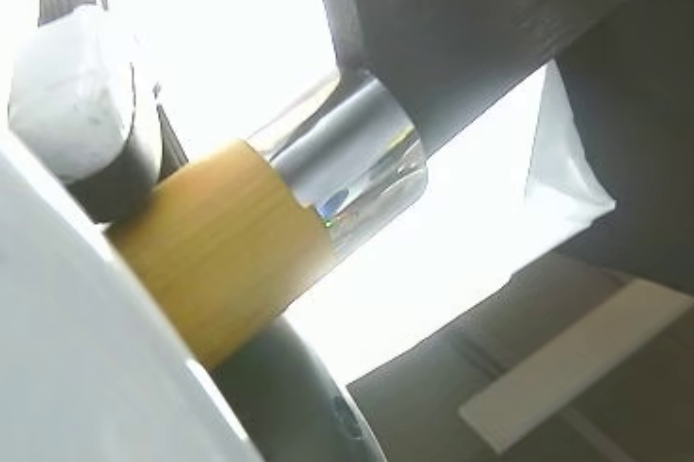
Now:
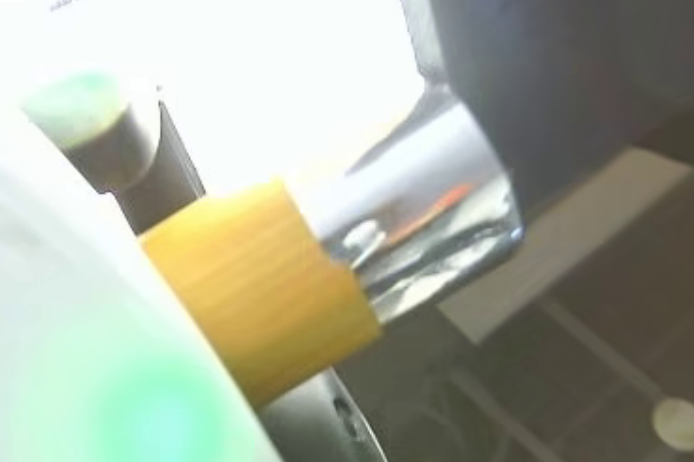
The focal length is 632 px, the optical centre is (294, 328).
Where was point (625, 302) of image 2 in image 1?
[649, 419]
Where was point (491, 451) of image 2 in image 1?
out of view
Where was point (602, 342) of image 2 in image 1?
[627, 458]
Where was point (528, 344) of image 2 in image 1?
[553, 458]
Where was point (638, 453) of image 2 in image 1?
out of view
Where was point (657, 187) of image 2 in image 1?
[676, 308]
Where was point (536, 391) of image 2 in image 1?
out of view
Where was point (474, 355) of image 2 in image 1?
out of view
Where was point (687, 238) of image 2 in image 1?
out of view
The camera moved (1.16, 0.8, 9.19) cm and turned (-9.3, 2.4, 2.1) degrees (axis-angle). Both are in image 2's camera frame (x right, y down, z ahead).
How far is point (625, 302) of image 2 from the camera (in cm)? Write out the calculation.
Match in image 1: (649, 419)
Lens distortion: too large to triangulate
Depth ≈ 226.0 cm
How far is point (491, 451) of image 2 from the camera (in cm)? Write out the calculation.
Match in image 1: out of view, so can't triangulate
Depth ≈ 223.5 cm
